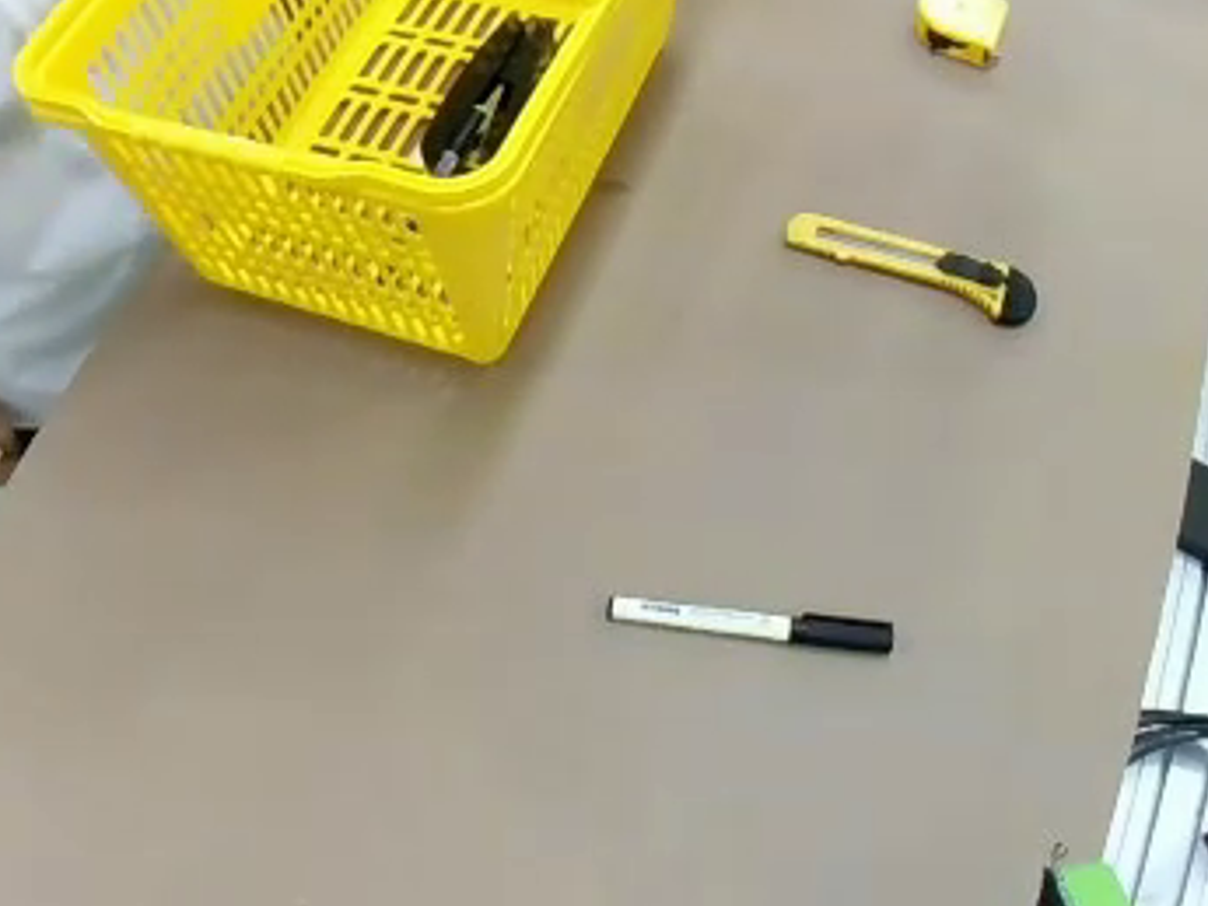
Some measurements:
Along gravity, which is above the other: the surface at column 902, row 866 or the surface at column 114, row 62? The surface at column 114, row 62.
